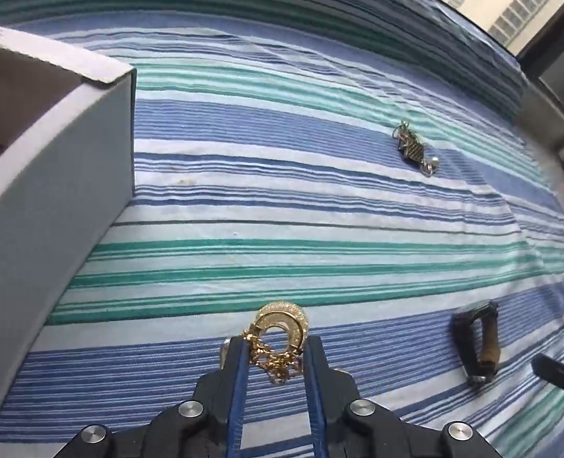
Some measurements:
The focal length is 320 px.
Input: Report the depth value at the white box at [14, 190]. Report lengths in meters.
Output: Approximately 0.084 m.
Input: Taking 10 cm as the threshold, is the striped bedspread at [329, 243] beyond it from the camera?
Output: yes
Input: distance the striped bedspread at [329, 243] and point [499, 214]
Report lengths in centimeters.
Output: About 29.3 cm.
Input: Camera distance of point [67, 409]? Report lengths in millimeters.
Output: Roughly 127 mm.
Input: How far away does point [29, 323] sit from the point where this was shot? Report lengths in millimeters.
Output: I'd estimate 126 mm.
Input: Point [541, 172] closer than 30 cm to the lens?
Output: no
